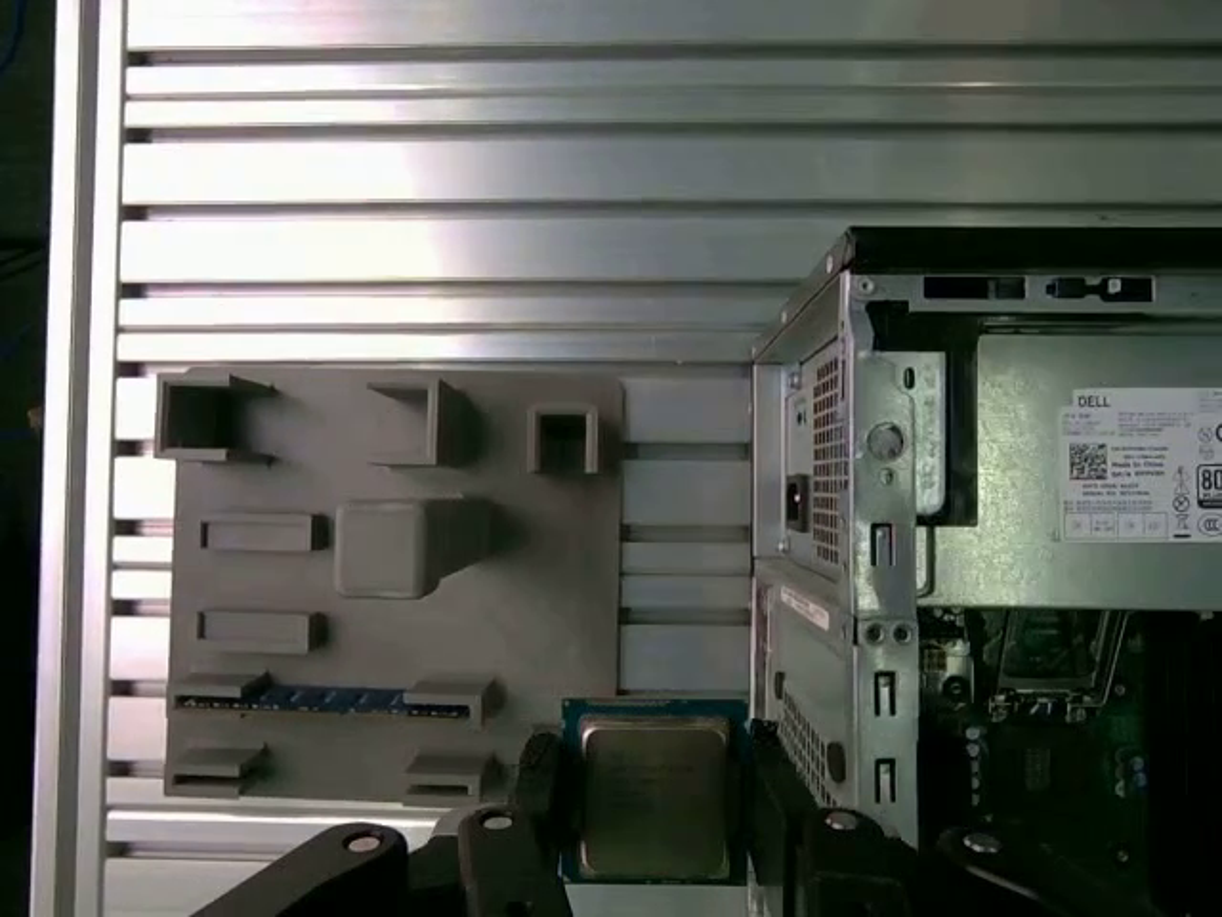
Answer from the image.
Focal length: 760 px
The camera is 14.4 in above the work surface.
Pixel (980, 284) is 6.5 in above the work surface.
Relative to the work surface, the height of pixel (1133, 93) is 0.0 in.
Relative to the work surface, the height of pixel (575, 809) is 8.5 in.
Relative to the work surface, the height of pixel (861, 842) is 10.2 in.
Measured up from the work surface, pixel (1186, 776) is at 0.6 in.
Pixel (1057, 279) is 6.5 in above the work surface.
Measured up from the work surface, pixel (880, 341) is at 6.6 in.
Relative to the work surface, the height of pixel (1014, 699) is 0.6 in.
